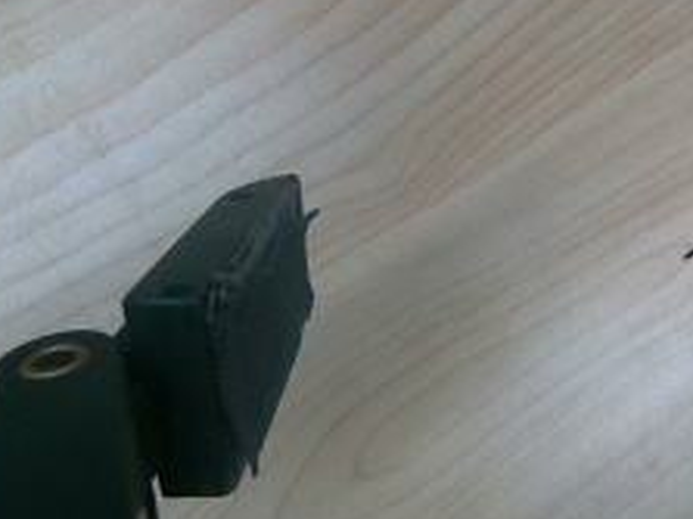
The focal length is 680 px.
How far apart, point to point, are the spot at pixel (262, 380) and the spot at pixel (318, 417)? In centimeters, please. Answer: 7.9 cm
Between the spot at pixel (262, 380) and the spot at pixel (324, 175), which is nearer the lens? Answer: the spot at pixel (262, 380)
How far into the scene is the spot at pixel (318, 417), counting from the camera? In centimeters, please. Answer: 16.7 cm
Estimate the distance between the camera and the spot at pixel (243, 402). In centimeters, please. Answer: 8.5 cm
